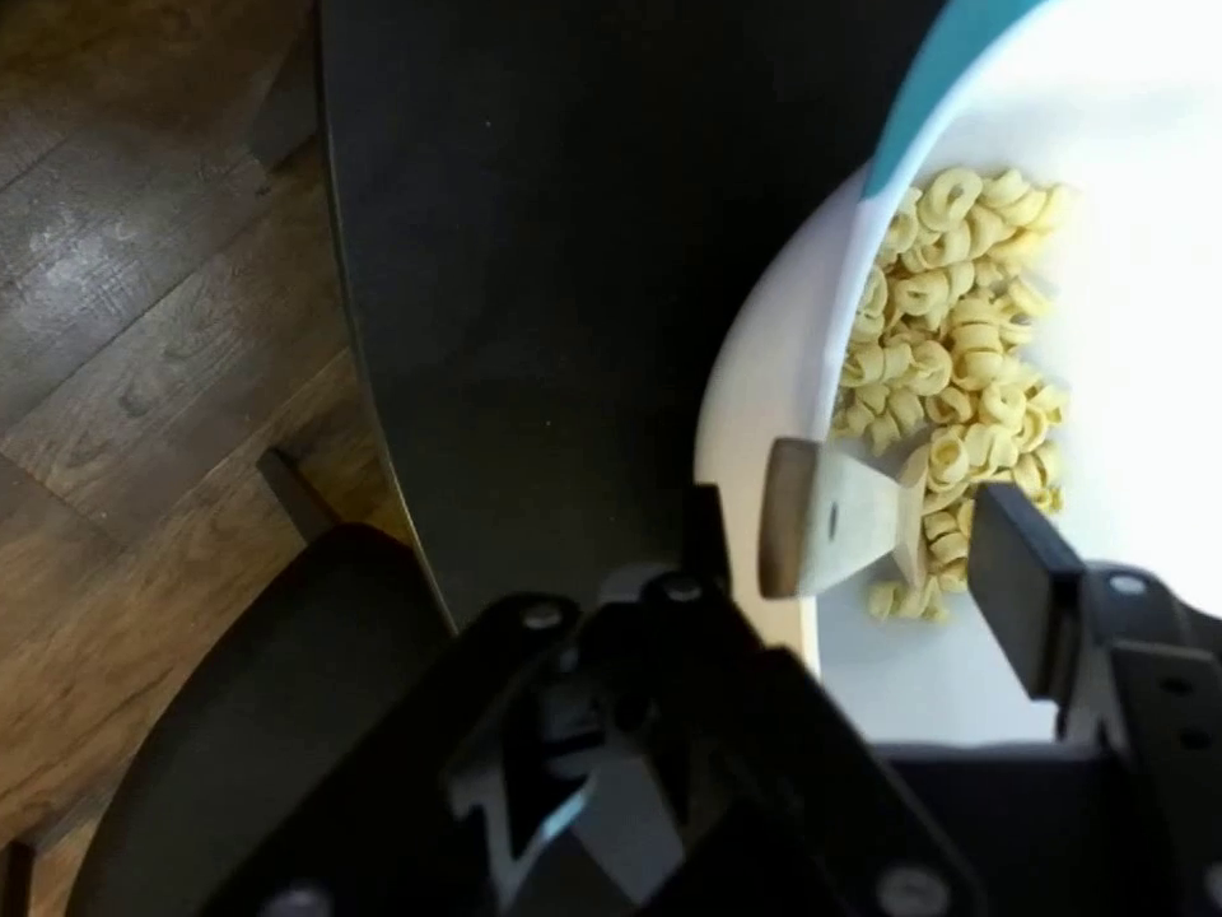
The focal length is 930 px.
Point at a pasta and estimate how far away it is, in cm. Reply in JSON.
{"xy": [940, 373], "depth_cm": 36.0}
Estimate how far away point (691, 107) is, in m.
0.339
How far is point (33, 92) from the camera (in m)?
0.830
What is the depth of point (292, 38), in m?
0.913
